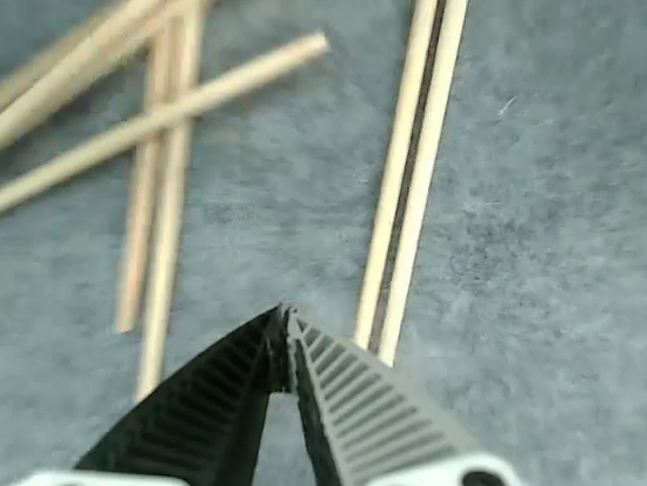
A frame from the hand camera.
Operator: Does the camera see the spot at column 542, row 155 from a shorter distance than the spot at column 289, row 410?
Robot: Yes
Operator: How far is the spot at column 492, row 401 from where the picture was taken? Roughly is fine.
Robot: Roughly 18 centimeters
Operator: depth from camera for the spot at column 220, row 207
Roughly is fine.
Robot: Roughly 18 centimeters
